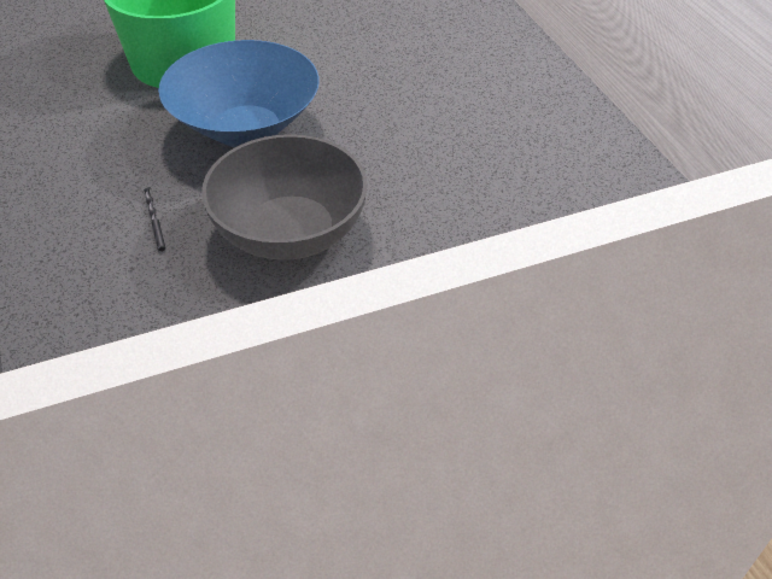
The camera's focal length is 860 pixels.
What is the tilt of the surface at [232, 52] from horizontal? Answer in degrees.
Approx. 54°.
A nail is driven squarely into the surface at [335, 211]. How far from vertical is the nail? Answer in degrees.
Approx. 36°.
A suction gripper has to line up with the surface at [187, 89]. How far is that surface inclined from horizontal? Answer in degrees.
Approx. 50°.
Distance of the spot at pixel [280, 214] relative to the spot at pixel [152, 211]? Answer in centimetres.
Approx. 9.8 centimeters.
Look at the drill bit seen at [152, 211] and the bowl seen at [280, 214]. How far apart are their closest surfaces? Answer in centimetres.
Approx. 4.4 centimeters.
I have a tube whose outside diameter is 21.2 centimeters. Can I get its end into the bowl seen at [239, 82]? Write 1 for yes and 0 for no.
0
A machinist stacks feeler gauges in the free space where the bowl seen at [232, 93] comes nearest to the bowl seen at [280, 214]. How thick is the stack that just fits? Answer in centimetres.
Approx. 0.8 centimeters.
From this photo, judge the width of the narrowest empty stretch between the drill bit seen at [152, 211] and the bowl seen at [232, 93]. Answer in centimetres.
Approx. 5.7 centimeters.
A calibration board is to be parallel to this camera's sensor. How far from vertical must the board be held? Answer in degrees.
Approx. 47°.
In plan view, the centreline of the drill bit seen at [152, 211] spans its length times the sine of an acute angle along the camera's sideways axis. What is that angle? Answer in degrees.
Approx. 20°.
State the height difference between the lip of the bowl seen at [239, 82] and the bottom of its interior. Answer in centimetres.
Approx. 4.2 centimeters.
